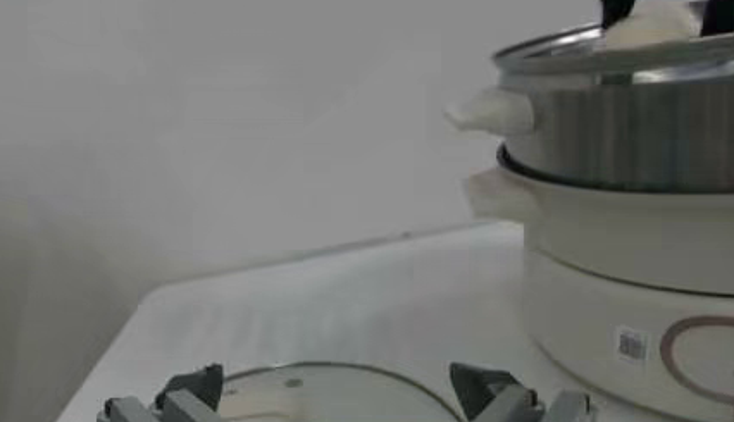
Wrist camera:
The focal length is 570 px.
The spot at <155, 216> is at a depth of 70.7 centimeters.
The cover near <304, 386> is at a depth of 43.4 centimeters.
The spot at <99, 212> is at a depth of 70.2 centimeters.
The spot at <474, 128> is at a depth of 36.9 centimeters.
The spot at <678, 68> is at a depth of 28.1 centimeters.
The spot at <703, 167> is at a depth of 28.9 centimeters.
